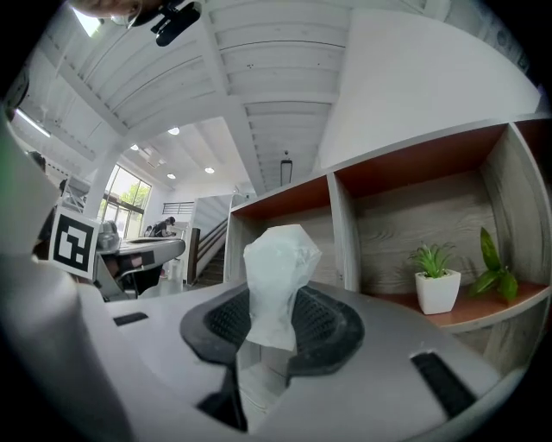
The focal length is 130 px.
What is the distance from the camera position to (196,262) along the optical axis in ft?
8.580

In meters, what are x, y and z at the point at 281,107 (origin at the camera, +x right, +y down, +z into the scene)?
(0.085, -1.388, 1.372)

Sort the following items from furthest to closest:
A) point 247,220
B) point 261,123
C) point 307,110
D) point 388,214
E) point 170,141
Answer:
1. point 170,141
2. point 261,123
3. point 307,110
4. point 247,220
5. point 388,214

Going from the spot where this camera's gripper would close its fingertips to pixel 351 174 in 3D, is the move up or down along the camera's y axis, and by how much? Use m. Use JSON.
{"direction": "up", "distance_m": 0.117}

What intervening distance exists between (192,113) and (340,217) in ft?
6.374

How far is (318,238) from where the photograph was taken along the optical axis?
0.313 m

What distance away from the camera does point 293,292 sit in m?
0.088

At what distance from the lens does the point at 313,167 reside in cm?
241.8

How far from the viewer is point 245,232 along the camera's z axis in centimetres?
41.0

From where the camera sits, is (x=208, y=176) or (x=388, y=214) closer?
(x=388, y=214)

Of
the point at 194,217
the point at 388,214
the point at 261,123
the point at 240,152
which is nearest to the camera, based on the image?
the point at 388,214

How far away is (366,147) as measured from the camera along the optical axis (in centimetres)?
76.6

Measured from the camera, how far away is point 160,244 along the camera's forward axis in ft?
0.486

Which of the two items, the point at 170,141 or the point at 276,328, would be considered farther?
the point at 170,141

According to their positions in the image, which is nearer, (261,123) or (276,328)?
(276,328)

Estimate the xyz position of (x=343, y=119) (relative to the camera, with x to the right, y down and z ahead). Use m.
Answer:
(0.681, -0.960, 1.024)

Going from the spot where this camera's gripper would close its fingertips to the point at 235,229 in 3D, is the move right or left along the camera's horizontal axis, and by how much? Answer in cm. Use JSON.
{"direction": "left", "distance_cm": 11.4}

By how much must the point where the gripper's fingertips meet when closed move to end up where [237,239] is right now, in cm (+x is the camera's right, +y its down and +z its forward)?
(-10.7, 1.7, 27.9)

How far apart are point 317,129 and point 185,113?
1.816 m

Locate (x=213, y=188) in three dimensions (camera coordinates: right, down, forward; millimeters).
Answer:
(-3252, -1479, 6445)

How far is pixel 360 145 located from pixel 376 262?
1.030 metres

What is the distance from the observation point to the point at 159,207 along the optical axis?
5161mm

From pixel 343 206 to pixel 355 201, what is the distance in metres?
0.124

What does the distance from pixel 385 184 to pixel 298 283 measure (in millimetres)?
243

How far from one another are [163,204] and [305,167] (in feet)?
22.829

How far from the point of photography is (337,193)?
0.548 feet

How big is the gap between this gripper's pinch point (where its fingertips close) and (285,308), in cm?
3.0
